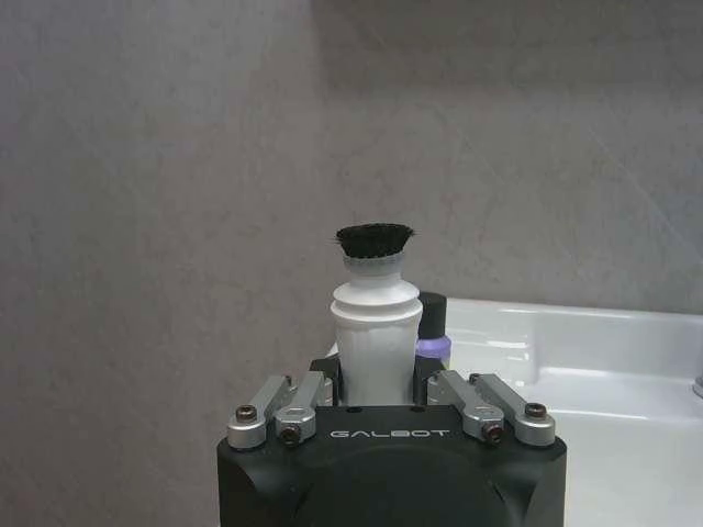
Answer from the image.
[INFO] depth of the white bottle at pixel (376, 318): 18.2 centimeters
[INFO] the spot at pixel (63, 492) distance from lens: 68.0 centimeters
[INFO] straight-line distance the spot at pixel (211, 212) to the white bottle at pixel (376, 318): 43.5 centimeters
